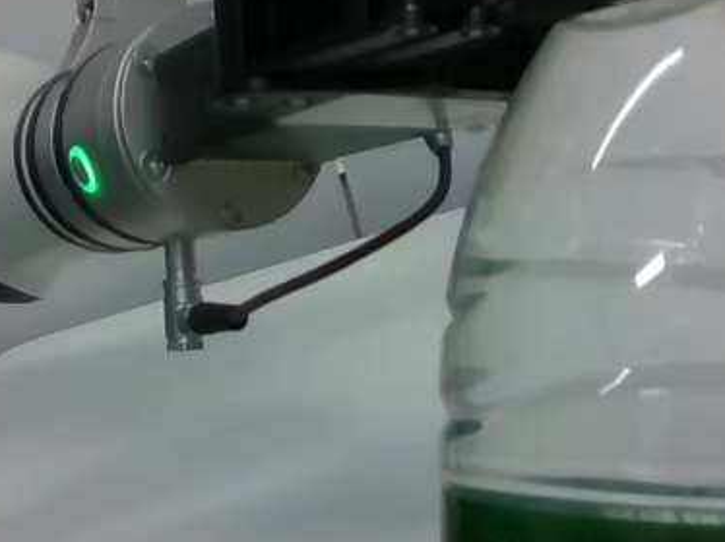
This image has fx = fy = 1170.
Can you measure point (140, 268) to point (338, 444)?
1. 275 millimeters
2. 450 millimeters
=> 1
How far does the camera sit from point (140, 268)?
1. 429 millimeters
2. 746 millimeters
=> 2
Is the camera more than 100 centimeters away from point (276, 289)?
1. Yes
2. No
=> 2
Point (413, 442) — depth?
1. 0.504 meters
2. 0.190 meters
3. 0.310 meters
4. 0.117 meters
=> 1
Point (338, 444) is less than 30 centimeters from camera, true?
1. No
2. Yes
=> 1
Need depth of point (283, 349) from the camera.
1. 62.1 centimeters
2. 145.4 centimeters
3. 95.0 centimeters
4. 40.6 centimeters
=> 1
